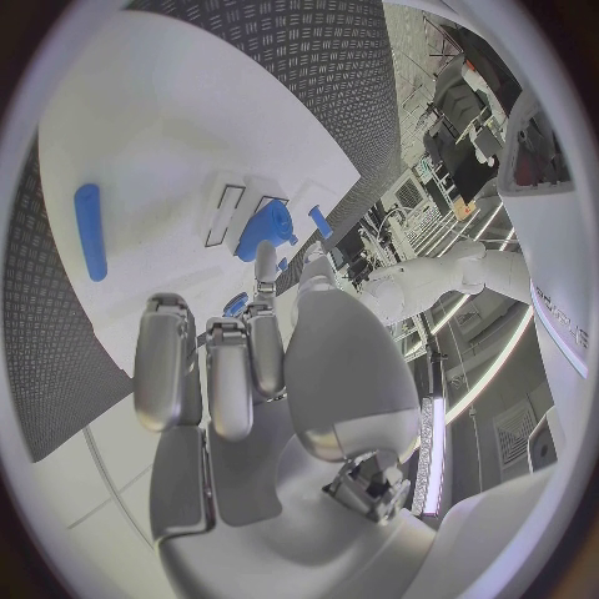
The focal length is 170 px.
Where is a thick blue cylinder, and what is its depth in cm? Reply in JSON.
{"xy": [273, 224], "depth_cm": 14.5}
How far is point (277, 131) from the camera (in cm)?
10.7
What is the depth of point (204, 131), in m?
0.073
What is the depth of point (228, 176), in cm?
11.0
